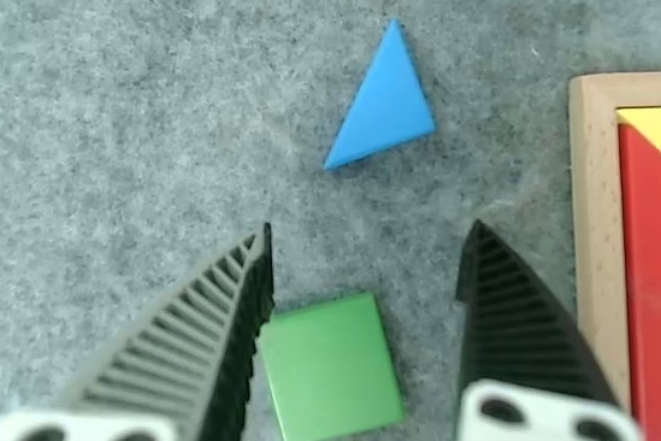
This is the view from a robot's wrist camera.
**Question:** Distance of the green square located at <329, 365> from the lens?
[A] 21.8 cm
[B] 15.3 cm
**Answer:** B

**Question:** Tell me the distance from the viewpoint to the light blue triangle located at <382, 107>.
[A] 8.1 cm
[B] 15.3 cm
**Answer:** B

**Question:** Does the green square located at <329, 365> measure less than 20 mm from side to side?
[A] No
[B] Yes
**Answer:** A

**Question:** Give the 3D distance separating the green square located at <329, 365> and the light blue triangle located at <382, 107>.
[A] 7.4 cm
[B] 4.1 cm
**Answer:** A

